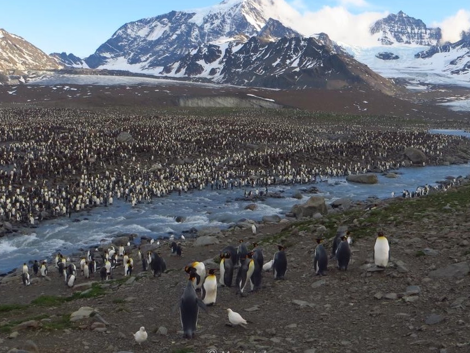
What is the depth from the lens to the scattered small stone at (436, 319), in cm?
767.6
